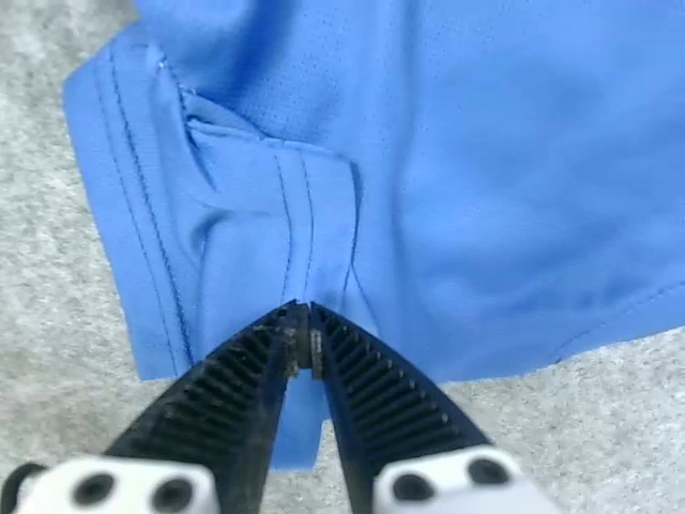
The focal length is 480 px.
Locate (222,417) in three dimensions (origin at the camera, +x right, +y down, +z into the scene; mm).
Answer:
(-21, 31, 91)

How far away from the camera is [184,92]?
127 millimetres

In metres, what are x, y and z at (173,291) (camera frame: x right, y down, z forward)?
(-0.054, 0.014, 0.163)

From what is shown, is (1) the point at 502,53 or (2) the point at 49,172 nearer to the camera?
(1) the point at 502,53

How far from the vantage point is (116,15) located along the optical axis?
13.4cm

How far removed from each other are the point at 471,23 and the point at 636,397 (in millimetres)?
171

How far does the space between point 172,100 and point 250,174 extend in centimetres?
2.7

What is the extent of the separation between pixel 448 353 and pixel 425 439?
0.085 m

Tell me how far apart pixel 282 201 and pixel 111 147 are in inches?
2.06

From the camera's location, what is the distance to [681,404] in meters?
0.207

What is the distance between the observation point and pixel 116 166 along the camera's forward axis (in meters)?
0.146

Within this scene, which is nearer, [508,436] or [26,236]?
[26,236]

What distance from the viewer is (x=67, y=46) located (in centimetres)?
13.7

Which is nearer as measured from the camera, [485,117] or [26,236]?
[485,117]

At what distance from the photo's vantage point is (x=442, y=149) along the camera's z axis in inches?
5.44

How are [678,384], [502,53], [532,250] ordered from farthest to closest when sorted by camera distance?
1. [678,384]
2. [532,250]
3. [502,53]

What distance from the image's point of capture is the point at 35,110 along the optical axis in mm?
144

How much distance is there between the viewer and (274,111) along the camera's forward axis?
0.132m

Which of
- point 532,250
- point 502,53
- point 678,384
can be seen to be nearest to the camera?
point 502,53

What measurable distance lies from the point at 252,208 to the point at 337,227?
26 mm

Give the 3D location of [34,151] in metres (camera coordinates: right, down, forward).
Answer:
(-0.092, -0.030, 0.149)

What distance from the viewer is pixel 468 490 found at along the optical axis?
2.87 inches
